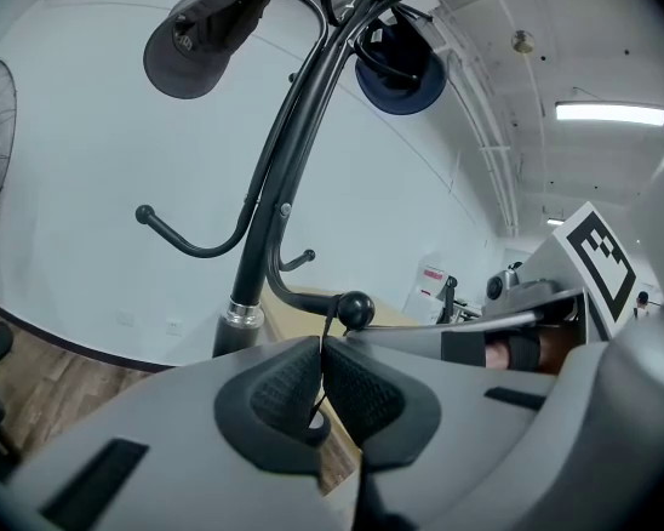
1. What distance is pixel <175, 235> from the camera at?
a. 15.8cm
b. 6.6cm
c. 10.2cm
a. 15.8cm
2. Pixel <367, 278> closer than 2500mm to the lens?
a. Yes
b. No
a. Yes
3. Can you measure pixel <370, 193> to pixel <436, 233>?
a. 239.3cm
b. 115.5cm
b. 115.5cm
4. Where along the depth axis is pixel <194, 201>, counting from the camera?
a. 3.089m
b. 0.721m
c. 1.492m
b. 0.721m
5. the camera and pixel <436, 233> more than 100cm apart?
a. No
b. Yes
b. Yes
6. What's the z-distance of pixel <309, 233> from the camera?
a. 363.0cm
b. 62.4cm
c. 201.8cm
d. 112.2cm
d. 112.2cm
